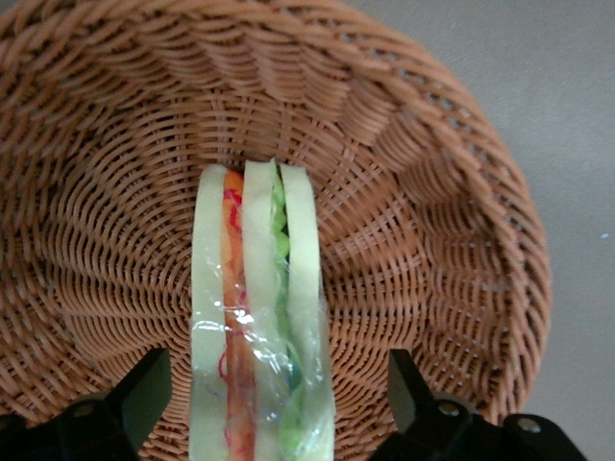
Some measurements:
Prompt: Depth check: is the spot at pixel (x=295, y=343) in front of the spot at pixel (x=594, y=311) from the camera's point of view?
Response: yep

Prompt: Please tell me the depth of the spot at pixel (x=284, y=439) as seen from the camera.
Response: about 0.122 m

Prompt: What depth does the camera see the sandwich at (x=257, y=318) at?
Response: about 0.133 m

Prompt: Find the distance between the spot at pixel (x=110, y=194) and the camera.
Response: about 0.190 m

